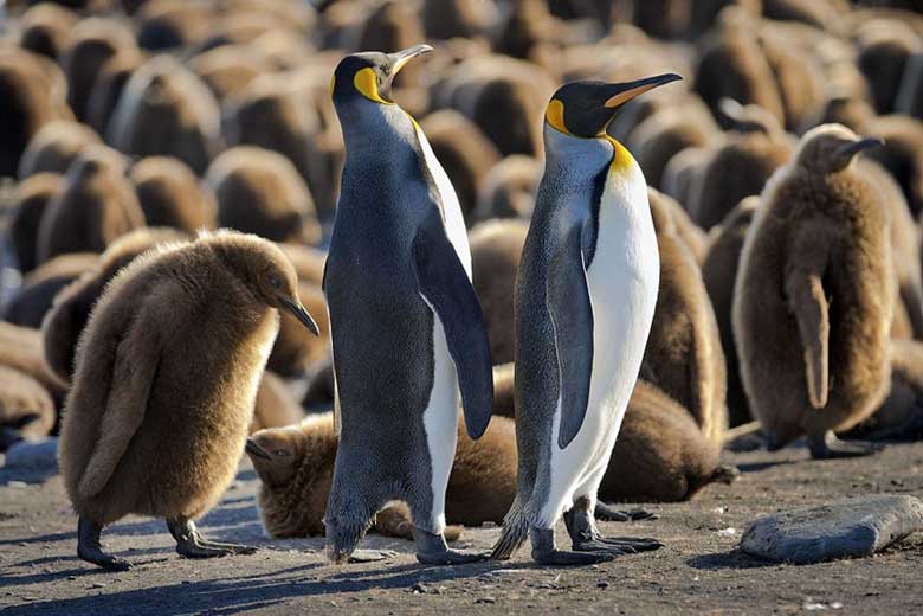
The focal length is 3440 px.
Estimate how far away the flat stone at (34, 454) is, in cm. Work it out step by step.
Edges: (4, 456), (57, 453)
Actual size ~ 23.5 cm
Apparent size = sqrt((57 - 4)**2 + (456 - 453)**2) = 53 px
Distance = focal length * actual size / apparent size = 3440 * 23.5 / 53 = 1525.3 cm
